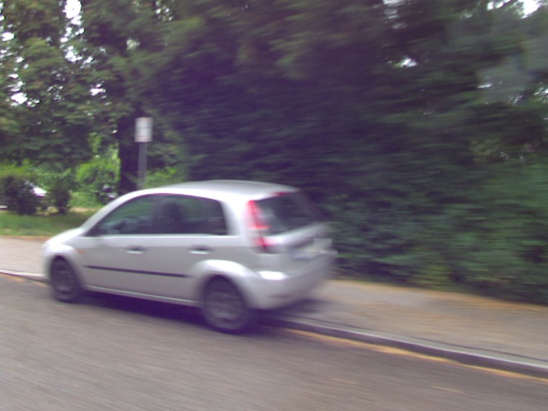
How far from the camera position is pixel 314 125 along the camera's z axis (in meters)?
8.37

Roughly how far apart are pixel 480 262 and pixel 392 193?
4.28 feet

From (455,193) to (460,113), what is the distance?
3.20ft

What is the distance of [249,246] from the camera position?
5.83m

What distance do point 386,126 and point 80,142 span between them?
1038 cm

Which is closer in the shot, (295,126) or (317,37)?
(317,37)

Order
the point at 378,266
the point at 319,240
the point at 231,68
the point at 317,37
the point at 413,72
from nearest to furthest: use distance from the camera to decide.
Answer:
1. the point at 319,240
2. the point at 317,37
3. the point at 413,72
4. the point at 378,266
5. the point at 231,68

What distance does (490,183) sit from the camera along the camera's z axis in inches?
305

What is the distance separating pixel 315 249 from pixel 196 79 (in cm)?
404

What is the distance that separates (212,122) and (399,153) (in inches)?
114

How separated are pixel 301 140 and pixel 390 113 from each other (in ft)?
4.22

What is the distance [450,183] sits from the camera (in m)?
7.77

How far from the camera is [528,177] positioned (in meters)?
7.55

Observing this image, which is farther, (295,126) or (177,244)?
(295,126)

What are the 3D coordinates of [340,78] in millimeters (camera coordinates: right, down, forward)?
(877, -1676, 8169)

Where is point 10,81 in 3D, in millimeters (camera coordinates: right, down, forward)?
(-7074, -3233, 14969)

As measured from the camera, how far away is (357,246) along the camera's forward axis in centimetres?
835

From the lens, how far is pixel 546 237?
24.0 ft

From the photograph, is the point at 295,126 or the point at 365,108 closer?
the point at 365,108

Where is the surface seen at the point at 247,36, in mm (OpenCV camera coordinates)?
(-379, -2403, 8615)

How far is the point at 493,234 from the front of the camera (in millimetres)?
7627

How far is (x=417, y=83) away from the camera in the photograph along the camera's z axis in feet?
25.3

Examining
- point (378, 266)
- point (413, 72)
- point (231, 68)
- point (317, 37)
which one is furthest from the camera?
point (231, 68)
